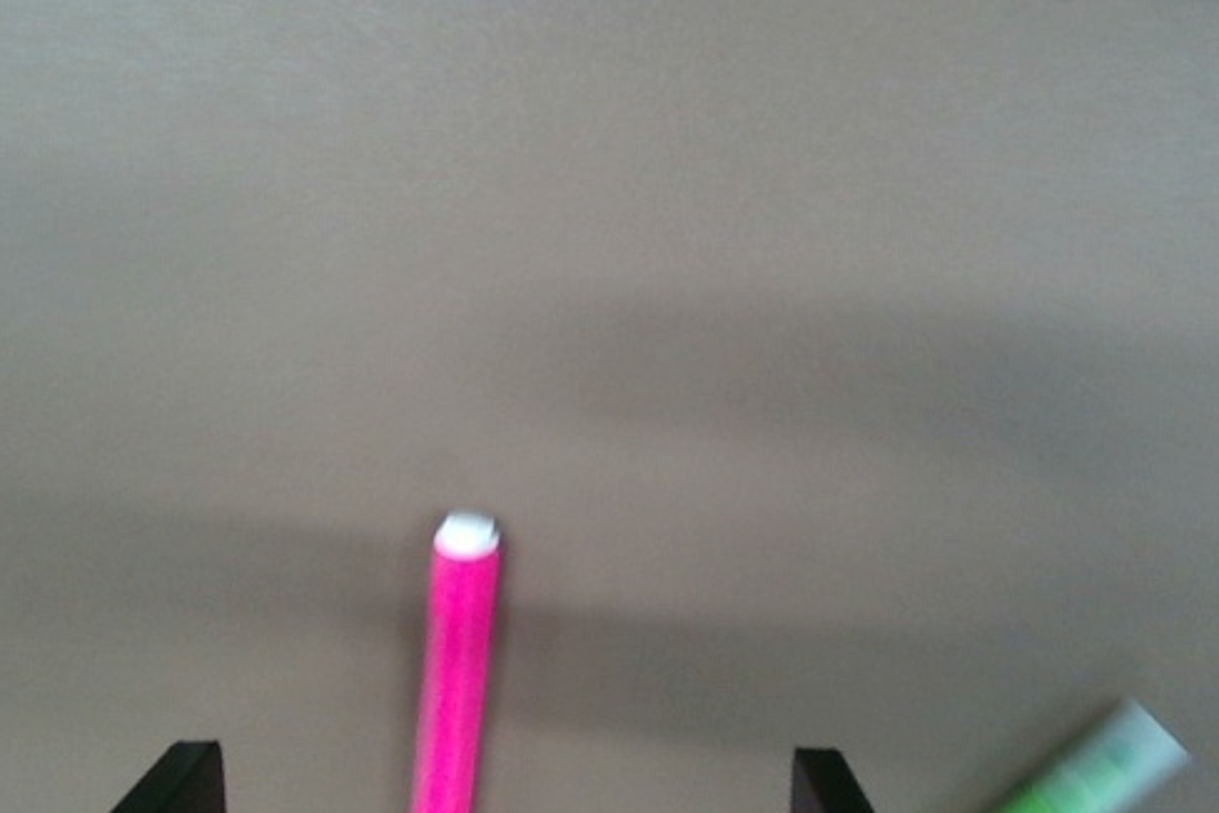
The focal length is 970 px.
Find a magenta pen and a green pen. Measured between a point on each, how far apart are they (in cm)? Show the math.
Magenta pen: pixel (462, 592), depth ≈ 23.7 cm
Green pen: pixel (1128, 754), depth ≈ 24.7 cm
Difference in the image plane ≈ 17.6 cm
Depth difference = 24.7 − 23.7 = 1.0 cm
Distance = √(difference in the image plane² + depth difference²) = √(17.6² + 1.0²) = 17.6 cm
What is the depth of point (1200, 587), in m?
0.242
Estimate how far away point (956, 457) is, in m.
0.234
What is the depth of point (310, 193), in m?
0.221
